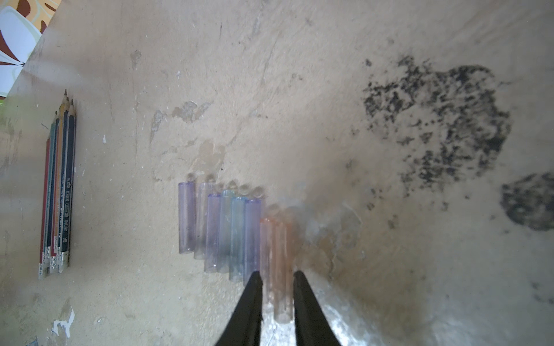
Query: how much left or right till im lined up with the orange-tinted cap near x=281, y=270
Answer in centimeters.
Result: right: 0.3
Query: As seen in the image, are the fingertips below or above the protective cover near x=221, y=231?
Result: Below
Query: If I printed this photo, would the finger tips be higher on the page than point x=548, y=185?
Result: No
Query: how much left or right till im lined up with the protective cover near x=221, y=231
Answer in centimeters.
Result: left: 3.7
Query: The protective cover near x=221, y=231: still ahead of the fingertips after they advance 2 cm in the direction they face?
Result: Yes
